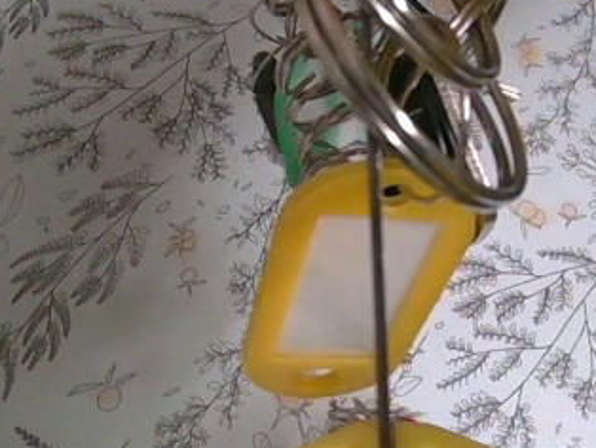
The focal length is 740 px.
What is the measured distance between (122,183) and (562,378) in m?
0.193

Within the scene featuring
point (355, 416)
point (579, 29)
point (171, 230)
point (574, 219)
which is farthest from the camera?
point (579, 29)

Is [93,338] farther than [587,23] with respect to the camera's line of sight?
No

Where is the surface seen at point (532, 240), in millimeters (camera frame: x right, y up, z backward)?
(102, -7, -313)

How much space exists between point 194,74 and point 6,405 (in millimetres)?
151

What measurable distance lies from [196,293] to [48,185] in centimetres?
7.3

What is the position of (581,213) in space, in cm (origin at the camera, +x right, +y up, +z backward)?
(12.7, 0.4, -32.1)

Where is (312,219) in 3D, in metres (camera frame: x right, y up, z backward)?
(0.002, 0.001, -0.120)

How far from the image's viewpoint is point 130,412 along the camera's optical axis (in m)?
0.270

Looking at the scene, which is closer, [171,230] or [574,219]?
[171,230]

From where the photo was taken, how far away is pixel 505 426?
0.920 ft

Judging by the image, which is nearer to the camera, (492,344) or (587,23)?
(492,344)

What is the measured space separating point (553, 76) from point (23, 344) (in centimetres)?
26.0

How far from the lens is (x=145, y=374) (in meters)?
0.276

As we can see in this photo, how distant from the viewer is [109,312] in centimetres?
28.4

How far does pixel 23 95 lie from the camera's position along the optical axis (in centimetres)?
31.6

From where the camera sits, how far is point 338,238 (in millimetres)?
122

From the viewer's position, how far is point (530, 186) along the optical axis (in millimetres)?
324

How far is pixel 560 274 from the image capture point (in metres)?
0.308

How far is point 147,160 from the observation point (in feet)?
1.016

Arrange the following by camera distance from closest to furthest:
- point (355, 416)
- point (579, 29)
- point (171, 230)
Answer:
1. point (355, 416)
2. point (171, 230)
3. point (579, 29)

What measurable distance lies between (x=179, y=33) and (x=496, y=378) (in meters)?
0.203

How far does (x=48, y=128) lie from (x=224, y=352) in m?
0.118
